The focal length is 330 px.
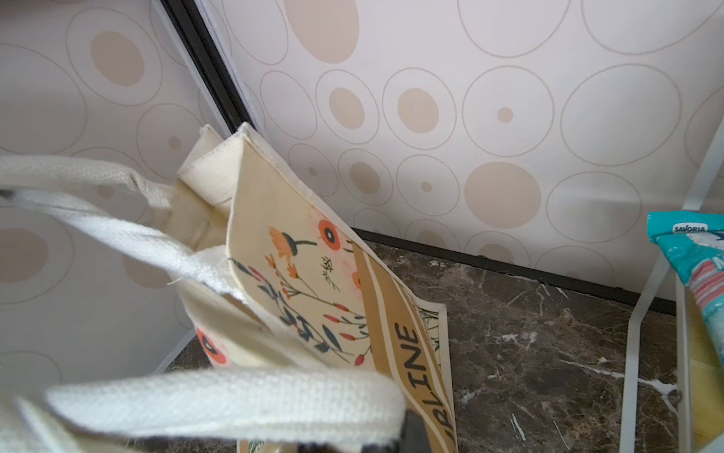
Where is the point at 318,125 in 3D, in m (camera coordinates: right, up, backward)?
(-0.065, 0.148, -0.544)

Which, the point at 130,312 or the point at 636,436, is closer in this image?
the point at 636,436

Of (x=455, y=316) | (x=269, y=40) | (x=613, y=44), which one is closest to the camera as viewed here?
(x=613, y=44)

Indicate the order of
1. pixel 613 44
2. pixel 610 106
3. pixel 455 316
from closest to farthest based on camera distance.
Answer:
pixel 613 44 < pixel 610 106 < pixel 455 316

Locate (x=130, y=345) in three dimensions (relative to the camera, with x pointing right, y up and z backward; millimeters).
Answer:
(-343, -168, -531)

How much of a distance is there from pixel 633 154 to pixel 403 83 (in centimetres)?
27.3

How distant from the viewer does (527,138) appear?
381mm

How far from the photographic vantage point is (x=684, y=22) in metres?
0.25

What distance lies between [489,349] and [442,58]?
33.1 cm

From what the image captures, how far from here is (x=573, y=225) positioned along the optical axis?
41.6cm

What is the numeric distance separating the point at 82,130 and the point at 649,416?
717mm

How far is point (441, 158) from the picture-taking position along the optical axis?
0.46 metres

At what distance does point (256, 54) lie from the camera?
0.52 metres

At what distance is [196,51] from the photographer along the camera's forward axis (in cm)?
53.0

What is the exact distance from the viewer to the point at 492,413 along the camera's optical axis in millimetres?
348

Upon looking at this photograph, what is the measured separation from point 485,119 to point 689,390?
30.9cm

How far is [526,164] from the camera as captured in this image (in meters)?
0.40

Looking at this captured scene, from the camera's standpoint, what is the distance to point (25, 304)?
1.409 ft

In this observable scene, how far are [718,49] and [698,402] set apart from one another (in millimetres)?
266

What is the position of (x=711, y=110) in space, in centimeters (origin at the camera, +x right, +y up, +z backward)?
(32.1, 10.0, -27.6)

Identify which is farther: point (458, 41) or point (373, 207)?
point (373, 207)

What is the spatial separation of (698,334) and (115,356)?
0.67 m
